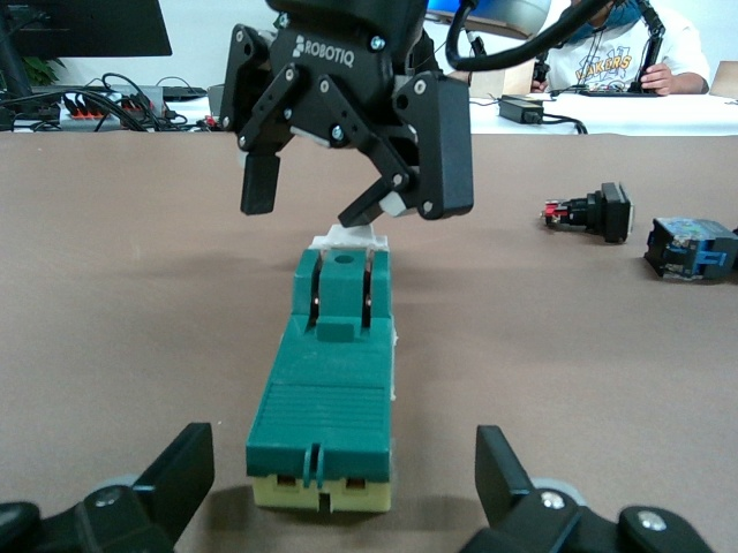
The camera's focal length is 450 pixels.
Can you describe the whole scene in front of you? A green device with a pale yellow base lies on a brown tabletop, with a black robotic gripper just above its far end and my own black gripper fingers at the bottom edge. Two small electrical-looking parts, one black with red bits and one black and blue, sit to the right. Behind the table are a monitor, tangled cables and a person in a white shirt at a white table.
Determine whether the load switch near (328, 391) is located at a distance greater than 3 inches from the camera. Answer yes or no. Yes
Distance of the load switch near (328, 391) relative to point (605, 151)? 24 inches
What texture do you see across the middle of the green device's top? Fine horizontal ridges
What depth does the camera see point (605, 151) at? 24 inches
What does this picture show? It shows a black robotic gripper over a green device on a brown table, with two smaller parts to the right and a person in the background.
